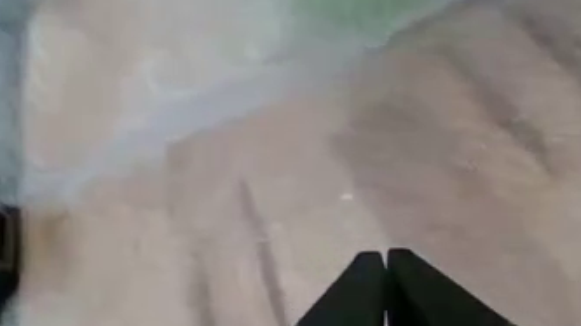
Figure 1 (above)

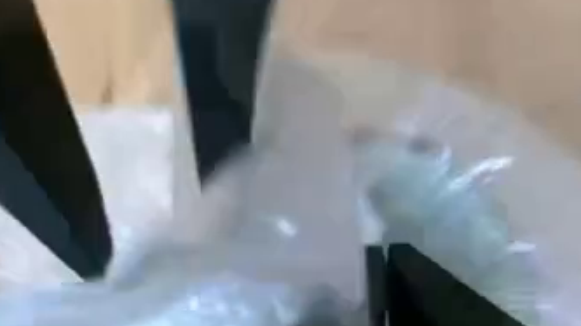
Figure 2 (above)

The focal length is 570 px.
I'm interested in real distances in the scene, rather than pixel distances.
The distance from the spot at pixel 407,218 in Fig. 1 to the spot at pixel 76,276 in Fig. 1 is 17.7 centimetres.
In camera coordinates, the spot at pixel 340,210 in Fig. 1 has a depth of 23.1 centimetres.
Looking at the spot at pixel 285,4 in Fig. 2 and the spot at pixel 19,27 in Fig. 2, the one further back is the spot at pixel 285,4 in Fig. 2.
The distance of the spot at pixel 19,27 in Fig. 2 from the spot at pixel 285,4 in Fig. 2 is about 17.0 centimetres.
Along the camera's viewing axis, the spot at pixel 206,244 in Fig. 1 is 25.9 centimetres out.
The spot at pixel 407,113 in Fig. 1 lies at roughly 24.1 centimetres from the camera.
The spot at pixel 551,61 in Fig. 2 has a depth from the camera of 22.8 centimetres.
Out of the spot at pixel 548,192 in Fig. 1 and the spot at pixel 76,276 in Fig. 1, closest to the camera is the spot at pixel 548,192 in Fig. 1.
